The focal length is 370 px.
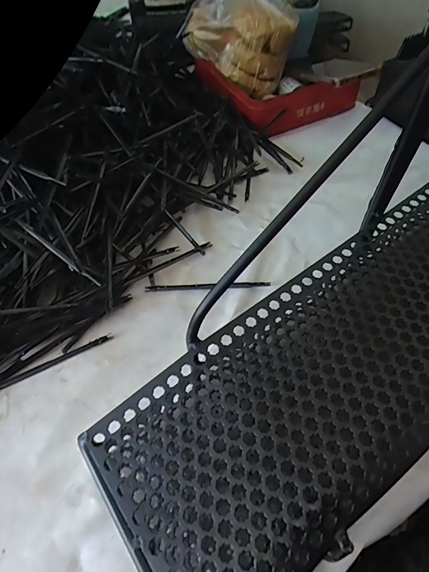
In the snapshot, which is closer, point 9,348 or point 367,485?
point 367,485

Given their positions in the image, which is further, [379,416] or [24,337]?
[24,337]

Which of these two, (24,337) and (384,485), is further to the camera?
(24,337)

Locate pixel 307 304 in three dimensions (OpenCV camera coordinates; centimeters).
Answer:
(7.0, 1.4, 27.6)

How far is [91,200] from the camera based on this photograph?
1.263 feet

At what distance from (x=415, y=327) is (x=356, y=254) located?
7.4cm

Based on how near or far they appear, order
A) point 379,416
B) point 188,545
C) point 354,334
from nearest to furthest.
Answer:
point 188,545
point 379,416
point 354,334

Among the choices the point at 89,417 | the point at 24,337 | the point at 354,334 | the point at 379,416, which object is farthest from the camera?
the point at 24,337

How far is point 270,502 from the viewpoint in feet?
0.673

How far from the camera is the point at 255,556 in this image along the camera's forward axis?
19.3 cm

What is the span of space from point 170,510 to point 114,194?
0.315m

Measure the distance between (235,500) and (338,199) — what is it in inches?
14.47

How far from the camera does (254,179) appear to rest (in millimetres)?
481

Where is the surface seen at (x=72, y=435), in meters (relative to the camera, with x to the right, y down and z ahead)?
(-0.119, 0.126, 0.311)

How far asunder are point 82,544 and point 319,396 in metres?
0.206

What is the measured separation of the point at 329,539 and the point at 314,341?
0.114 metres

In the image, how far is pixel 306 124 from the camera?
56.9cm

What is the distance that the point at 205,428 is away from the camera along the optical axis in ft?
0.764

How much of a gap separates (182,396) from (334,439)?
9.8 cm

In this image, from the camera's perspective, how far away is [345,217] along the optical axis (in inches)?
17.27

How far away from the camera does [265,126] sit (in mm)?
520

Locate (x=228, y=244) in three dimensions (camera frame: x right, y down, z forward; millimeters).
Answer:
(17, -48, 426)

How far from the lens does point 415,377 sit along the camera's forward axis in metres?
0.238
